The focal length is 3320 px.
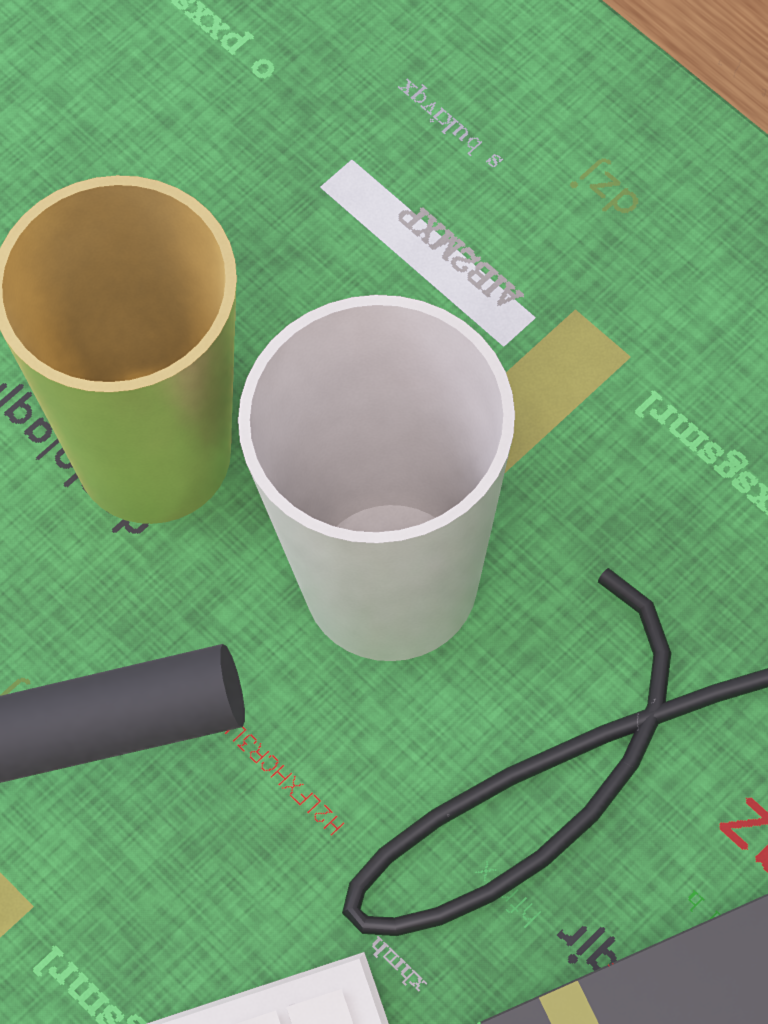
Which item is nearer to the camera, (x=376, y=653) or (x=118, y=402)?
(x=118, y=402)

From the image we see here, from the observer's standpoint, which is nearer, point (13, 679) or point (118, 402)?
point (118, 402)

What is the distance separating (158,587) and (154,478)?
4.2 cm

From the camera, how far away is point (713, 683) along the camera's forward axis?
0.968 metres

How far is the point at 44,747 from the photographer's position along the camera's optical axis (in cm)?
84.7

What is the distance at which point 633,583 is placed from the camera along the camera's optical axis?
982 mm

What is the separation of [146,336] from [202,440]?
5.1 centimetres

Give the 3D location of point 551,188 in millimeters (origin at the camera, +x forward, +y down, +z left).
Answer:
(1040, -101, -53)

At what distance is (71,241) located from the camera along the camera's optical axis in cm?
93.8

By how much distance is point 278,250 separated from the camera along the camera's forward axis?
103.4 cm

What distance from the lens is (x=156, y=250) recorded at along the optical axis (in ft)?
3.105

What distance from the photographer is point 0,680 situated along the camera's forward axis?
97.7 centimetres

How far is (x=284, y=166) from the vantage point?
104.7 centimetres

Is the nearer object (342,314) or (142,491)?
(342,314)

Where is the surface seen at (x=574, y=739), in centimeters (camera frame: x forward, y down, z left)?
(95.7, 6.6, -5.5)

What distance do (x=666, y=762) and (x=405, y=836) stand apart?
0.079 metres

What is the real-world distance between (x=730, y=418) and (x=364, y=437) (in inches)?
4.73
